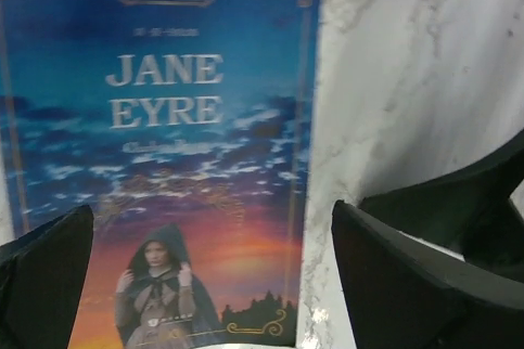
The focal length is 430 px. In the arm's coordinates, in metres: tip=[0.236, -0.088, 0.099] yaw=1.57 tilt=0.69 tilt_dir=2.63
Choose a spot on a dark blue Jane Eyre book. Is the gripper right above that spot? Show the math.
Dark blue Jane Eyre book: pixel (152, 68)
Spot straight below the gripper: (164, 167)
Offset right in the image ≈ -0.005 m
Offset up in the image ≈ 0.047 m
Image right, in the arm's axes = (cos(yaw), sin(yaw)) = (cos(1.57), sin(1.57)) = (0.001, 1.000)
Image up, in the arm's axes = (-sin(yaw), cos(yaw)) = (-1.000, 0.001)
Move = offset right × image right + offset up × image up = -0.005 × (0.001, 1.000) + 0.047 × (-1.000, 0.001) = (-0.047, -0.005) m
Target = tip + move = (0.236, -0.088) + (-0.047, -0.005) = (0.189, -0.093) m
Distance to move = √((-0.047)² + (-0.005)²) = 0.047 m
Lined up (within 0.02 m)? 0.047 ≥ 0.02, so no
